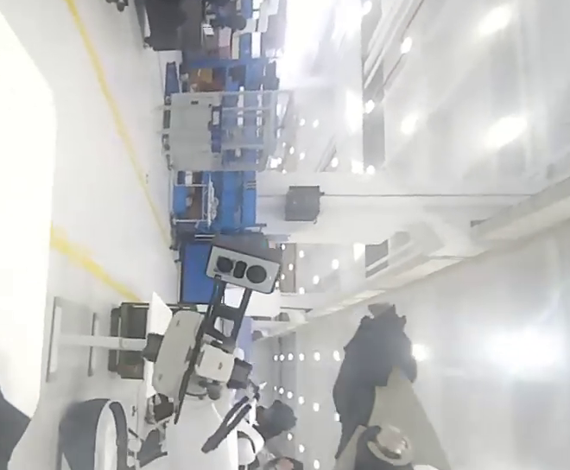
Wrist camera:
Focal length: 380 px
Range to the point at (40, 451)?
Approx. 1.66 m.
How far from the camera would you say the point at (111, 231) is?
Approx. 3.04 m.
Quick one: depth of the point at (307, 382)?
Approx. 7.11 m.
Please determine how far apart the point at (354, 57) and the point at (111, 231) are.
Approx. 4.90 m.
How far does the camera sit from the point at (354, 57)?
Approx. 6.66 m.
